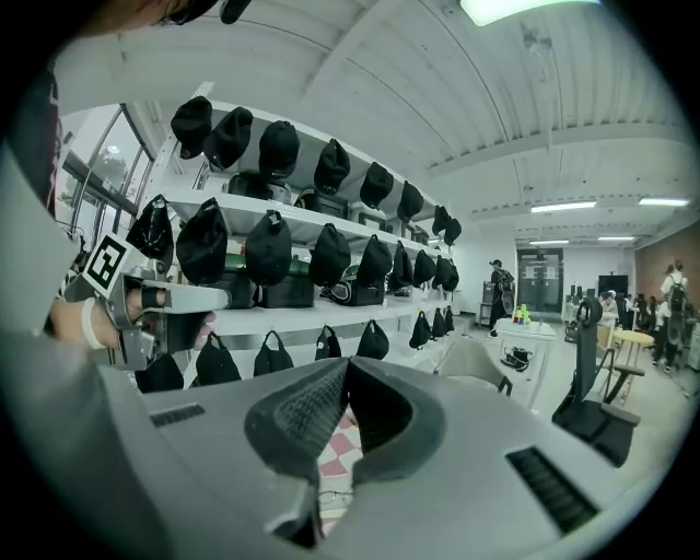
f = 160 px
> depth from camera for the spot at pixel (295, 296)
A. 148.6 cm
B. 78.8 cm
B
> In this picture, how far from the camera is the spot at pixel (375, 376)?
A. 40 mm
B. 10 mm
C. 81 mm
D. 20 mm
C
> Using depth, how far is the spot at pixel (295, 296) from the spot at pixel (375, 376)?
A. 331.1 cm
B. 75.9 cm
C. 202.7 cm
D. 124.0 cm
B
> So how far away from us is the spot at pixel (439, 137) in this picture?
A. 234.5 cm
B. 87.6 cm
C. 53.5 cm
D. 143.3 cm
D
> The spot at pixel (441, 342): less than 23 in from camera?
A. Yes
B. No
B
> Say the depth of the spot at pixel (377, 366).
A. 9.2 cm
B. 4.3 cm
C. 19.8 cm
A
